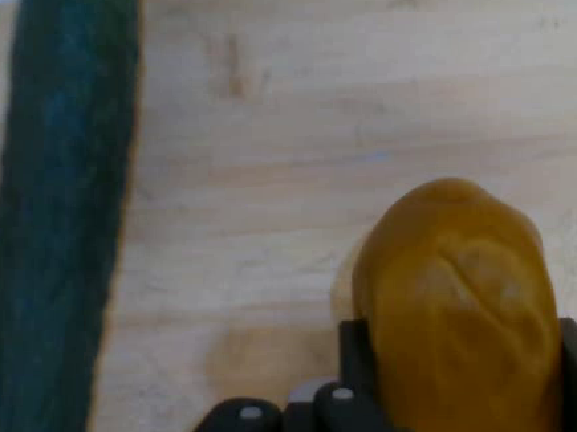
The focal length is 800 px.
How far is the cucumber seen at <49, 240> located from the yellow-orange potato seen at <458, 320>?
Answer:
Around 14.3 cm.
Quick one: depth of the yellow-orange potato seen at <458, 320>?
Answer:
Maybe 15.9 cm.
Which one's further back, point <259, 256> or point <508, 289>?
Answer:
Point <259, 256>, I'd say.
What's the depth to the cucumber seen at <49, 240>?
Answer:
Around 25.2 cm.
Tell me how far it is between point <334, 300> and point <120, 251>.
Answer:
The distance is about 7.8 cm.
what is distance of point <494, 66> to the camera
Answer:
It's 28.0 cm away.
